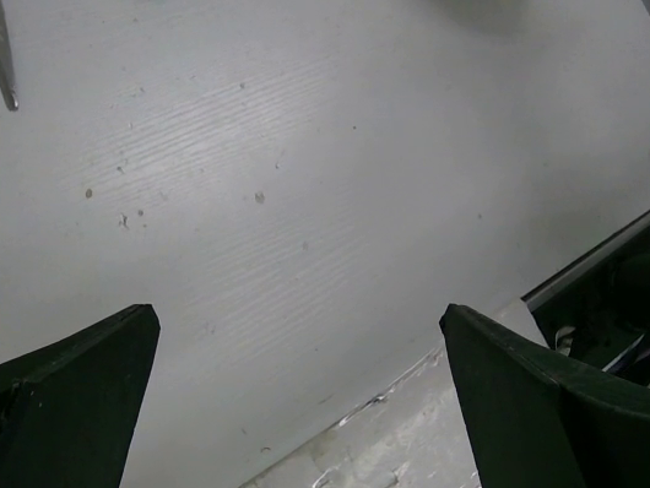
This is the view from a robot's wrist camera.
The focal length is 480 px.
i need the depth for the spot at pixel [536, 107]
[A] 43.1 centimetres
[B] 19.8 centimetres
[A]
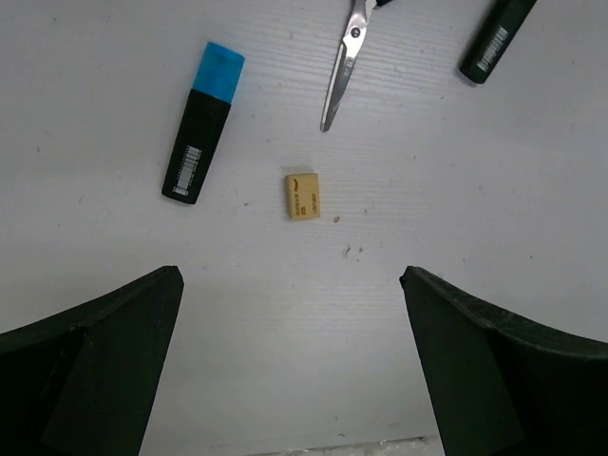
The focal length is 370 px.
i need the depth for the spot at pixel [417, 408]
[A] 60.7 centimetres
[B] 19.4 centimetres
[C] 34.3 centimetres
[C]
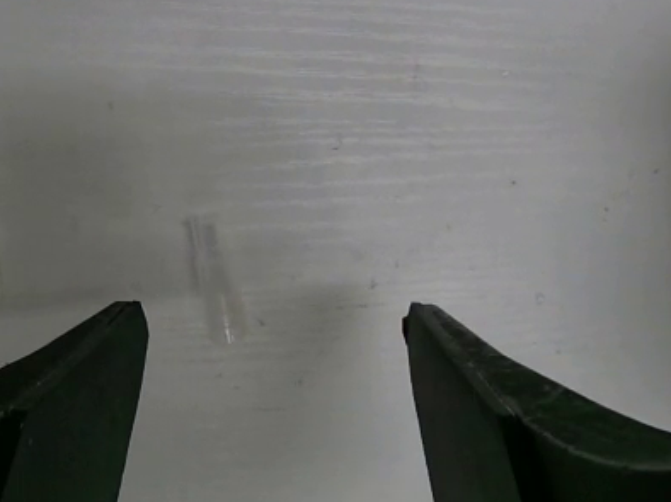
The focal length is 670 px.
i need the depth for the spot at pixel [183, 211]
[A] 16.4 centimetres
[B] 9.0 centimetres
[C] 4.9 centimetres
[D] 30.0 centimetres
[A]
